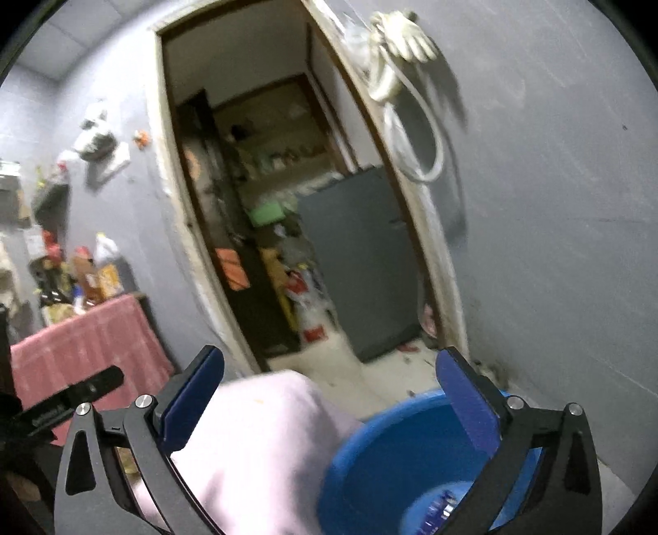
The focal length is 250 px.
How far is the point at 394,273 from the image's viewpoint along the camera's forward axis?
44.63 inches

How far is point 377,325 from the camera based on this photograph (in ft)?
3.827

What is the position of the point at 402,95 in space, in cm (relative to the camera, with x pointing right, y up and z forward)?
(23.9, 56.0, 62.2)

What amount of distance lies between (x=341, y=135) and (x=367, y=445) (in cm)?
193.6

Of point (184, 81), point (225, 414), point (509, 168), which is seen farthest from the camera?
point (184, 81)

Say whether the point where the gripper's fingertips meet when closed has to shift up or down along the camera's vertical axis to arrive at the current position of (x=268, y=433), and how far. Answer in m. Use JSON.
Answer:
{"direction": "down", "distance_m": 0.145}

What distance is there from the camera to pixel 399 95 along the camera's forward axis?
0.632 m

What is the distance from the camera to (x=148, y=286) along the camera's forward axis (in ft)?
2.281

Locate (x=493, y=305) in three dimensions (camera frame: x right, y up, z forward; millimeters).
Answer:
(545, -101, 692)

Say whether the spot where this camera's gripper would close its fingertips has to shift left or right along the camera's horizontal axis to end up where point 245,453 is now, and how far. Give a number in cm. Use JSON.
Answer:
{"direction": "left", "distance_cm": 8.8}

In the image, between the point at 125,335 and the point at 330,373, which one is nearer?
the point at 125,335

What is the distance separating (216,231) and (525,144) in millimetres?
1601

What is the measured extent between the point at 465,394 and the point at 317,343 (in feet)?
5.361

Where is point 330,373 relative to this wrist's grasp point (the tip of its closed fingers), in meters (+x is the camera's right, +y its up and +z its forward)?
(0.017, -0.489, 1.134)

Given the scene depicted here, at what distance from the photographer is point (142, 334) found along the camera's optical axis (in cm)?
60.1

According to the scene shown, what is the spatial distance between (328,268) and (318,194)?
0.325 meters

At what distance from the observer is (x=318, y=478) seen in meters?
0.220

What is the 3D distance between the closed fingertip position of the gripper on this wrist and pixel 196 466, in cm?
24.5

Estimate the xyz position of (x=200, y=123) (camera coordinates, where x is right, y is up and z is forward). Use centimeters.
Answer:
(-87.9, 105.2, 137.1)

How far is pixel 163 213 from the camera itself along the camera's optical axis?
0.673 metres

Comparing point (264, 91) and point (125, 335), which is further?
point (264, 91)

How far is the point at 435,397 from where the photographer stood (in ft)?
1.005

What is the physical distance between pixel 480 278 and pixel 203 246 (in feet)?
3.007

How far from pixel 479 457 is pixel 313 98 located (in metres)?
2.316

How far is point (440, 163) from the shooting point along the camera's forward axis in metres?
0.607

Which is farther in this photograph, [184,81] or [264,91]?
[264,91]

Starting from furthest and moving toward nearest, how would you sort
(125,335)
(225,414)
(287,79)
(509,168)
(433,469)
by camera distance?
(287,79)
(125,335)
(509,168)
(433,469)
(225,414)
